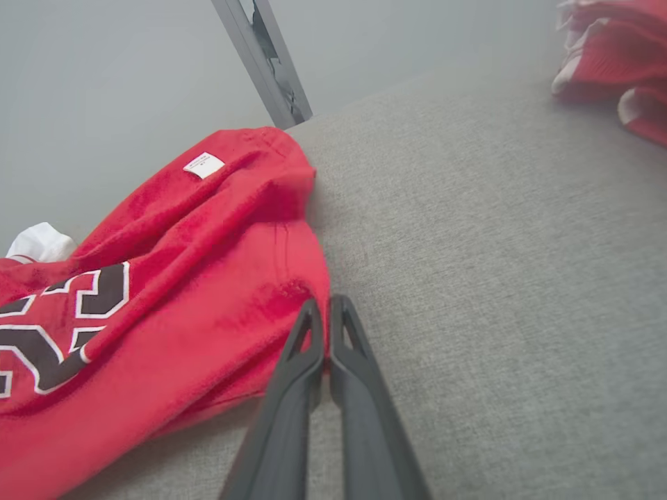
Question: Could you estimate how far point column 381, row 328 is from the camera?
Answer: Approx. 0.144m.

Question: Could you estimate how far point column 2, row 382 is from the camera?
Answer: Approx. 0.158m.

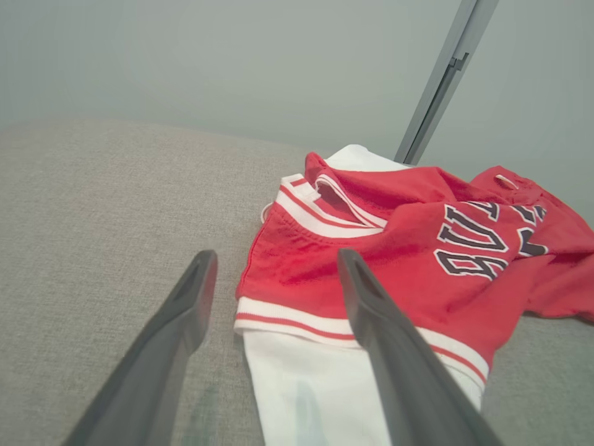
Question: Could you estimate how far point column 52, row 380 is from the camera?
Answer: Approx. 0.138m.

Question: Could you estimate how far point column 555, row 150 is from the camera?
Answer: Approx. 0.763m.

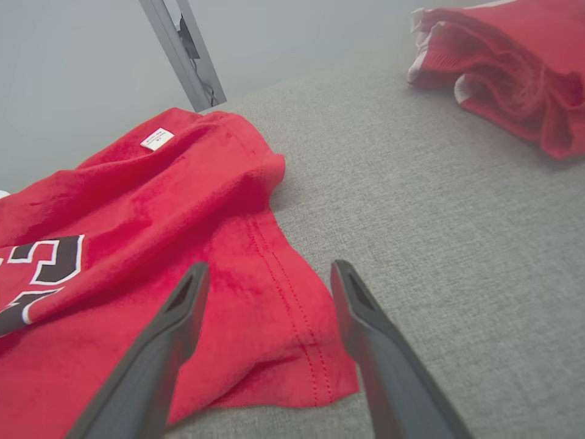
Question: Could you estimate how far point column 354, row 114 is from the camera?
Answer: Approx. 0.230m.

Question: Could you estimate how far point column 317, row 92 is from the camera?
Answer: Approx. 0.280m.

